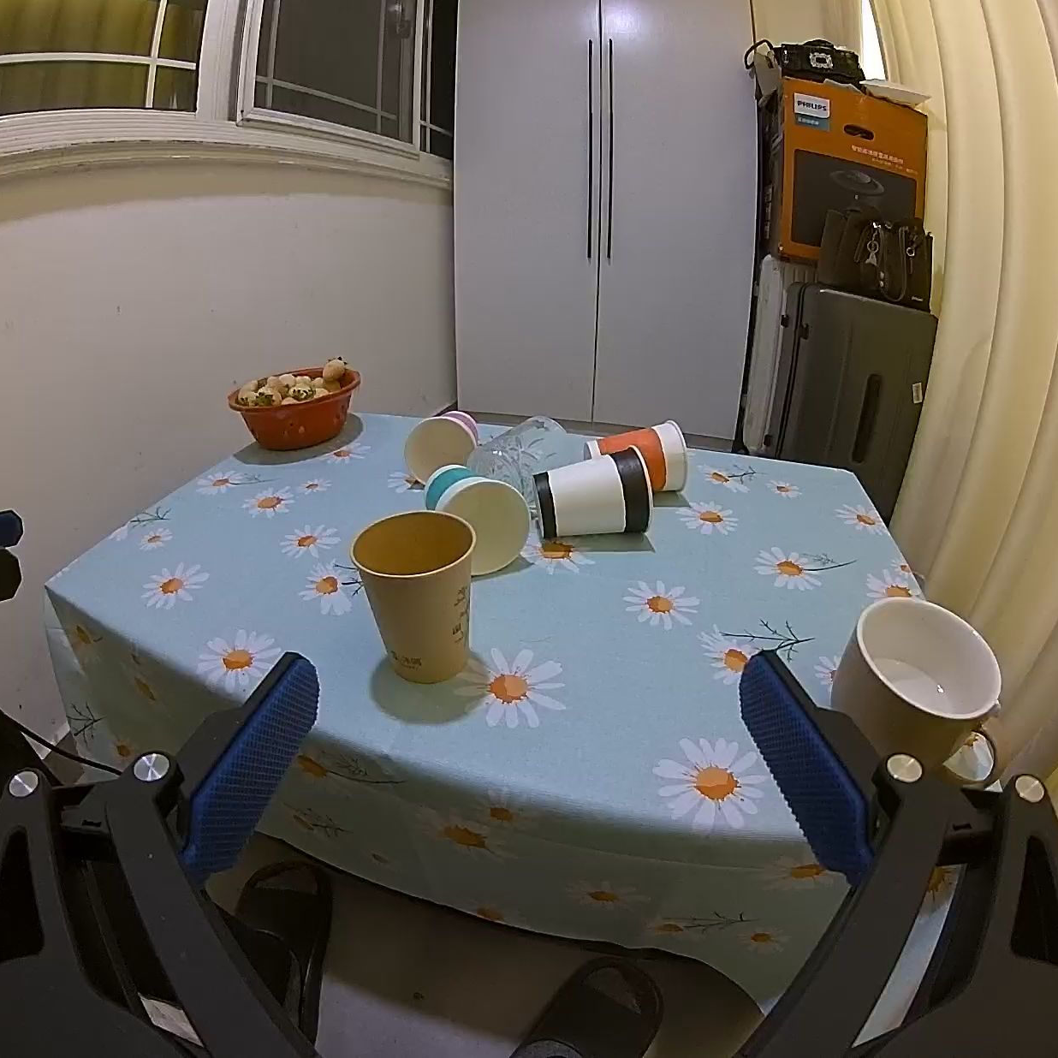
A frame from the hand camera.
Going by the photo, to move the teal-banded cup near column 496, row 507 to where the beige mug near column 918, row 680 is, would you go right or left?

right

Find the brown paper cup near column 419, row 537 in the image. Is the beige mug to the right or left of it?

right

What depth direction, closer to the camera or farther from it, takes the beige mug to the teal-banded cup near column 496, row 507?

farther

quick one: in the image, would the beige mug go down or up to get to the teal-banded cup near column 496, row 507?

up

